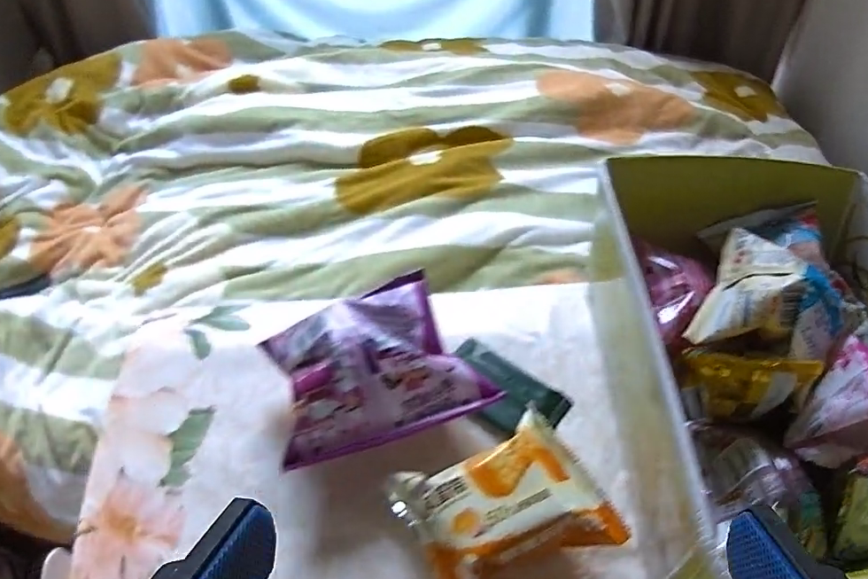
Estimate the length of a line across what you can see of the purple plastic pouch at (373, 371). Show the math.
True span: about 9.6 cm
Edges: (348, 300), (397, 440)
Apparent span = sqrt((397 - 348)^2 + (440 - 300)^2) = 148 px
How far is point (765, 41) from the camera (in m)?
1.179
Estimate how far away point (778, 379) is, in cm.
29.3
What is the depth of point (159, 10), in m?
1.078
